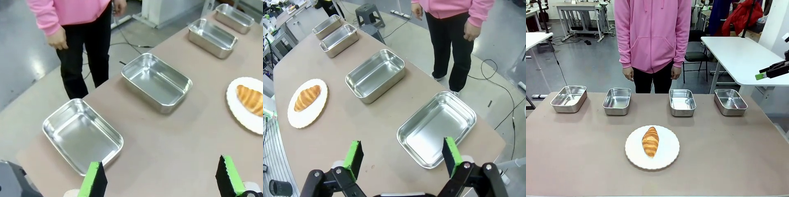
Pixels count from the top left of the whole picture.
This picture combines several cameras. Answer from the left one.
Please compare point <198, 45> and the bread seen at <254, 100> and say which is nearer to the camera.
bread seen at <254, 100>
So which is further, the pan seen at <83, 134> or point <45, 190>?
pan seen at <83, 134>
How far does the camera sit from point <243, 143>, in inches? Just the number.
19.2
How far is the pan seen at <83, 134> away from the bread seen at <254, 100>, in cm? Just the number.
50.6
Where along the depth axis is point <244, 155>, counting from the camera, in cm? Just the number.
46.7
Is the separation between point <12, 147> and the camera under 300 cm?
Yes
